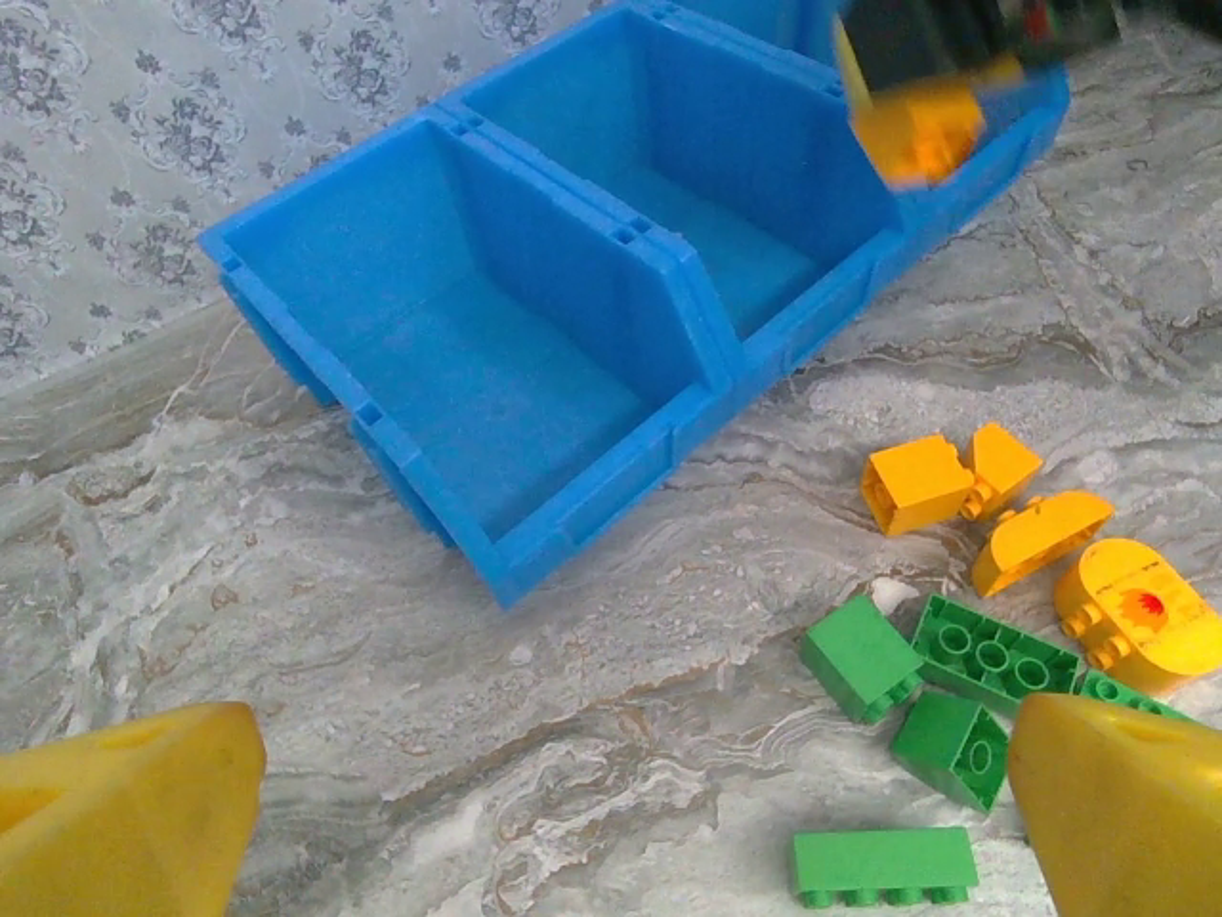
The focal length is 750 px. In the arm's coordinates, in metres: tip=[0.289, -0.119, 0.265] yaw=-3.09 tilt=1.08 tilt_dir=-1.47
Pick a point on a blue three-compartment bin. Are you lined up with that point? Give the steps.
Blue three-compartment bin: at (545, 281)
Where the gripper would land if it went straight down: below the picture
Error right in the picture ≈ -0.069 m
Error up in the picture ≈ 0.315 m
Picture right, in the arm's axes = (cos(yaw), sin(yaw)) = (cos(-3.09), sin(-3.09)) = (-0.999, -0.052)
Picture up, in the arm's axes = (-sin(yaw), cos(yaw)) = (0.052, -0.999)
Move = error right * picture right + error up * picture up = -0.069 * (-0.999, -0.052) + 0.315 * (0.052, -0.999) = (0.085, -0.311) m
New position = tip + move = (0.289, -0.119) + (0.085, -0.311) = (0.374, -0.430) m
Distance to move = sqrt(0.085^2 + (-0.311)^2) = 0.322 m
Lined up (within 0.02 m)? 0.322 >= 0.02, so no
